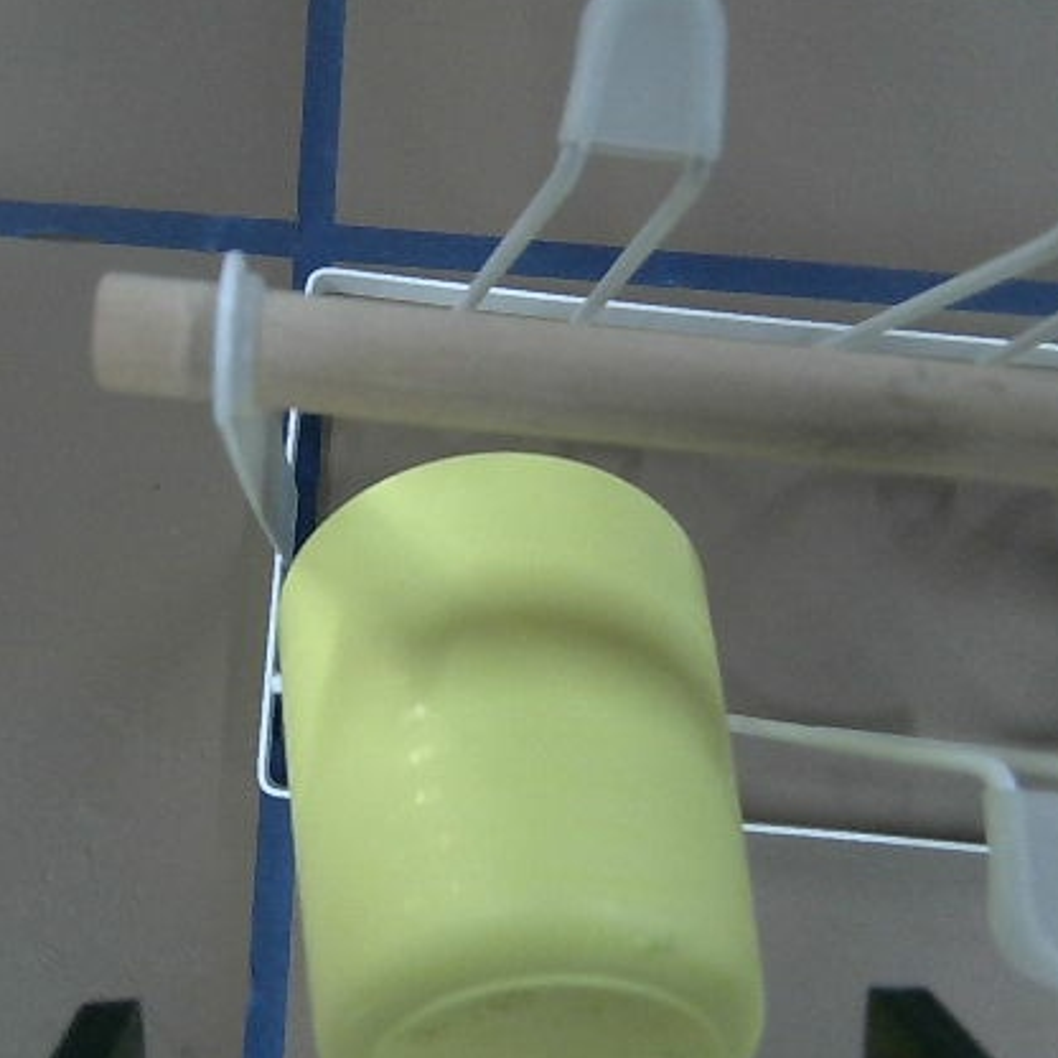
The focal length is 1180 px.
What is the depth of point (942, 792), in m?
0.303
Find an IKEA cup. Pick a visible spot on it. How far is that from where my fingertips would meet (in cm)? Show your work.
Where the fingertips would meet: pixel (496, 1021), depth ≈ 16.0 cm
IKEA cup: pixel (517, 797), depth ≈ 15.0 cm
Forward = object depth - fingertip depth = 15.0 - 16.0 = -1.0 cm
Right of the fingertips ≈ 0.2 cm
Down from the fingertips ≈ -3.2 cm
Straight-line distance = √(forward² + right² + down²) = √((-1.0)² + 0.2² + (-3.2)²) = 3.4 cm
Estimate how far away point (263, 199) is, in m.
0.307
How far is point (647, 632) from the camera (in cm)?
17.1
